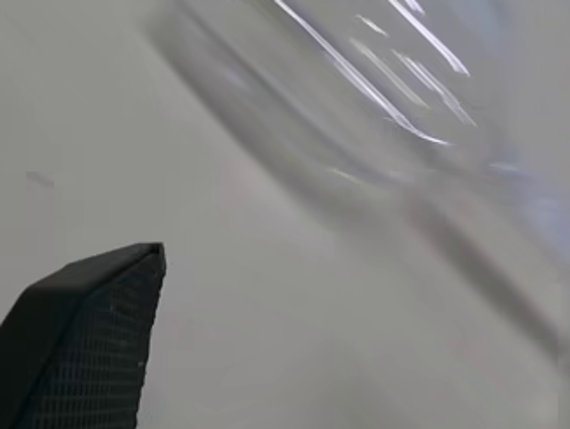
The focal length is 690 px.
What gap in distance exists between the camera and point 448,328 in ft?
0.665

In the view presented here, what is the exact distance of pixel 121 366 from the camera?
8.5cm

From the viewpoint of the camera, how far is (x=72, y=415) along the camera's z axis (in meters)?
0.070

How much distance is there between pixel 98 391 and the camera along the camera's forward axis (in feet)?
0.253

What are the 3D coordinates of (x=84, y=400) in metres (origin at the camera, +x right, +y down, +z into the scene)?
(-0.021, 0.019, 0.073)

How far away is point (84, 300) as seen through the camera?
0.074m

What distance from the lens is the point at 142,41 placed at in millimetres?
185

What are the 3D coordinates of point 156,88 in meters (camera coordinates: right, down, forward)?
(-0.033, -0.033, 0.180)

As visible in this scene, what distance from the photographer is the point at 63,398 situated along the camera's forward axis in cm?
6.8

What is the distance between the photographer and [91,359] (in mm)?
75

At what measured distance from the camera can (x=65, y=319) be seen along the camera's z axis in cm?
7.0

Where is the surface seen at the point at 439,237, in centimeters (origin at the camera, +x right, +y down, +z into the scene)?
(5.0, 0.7, 22.0)
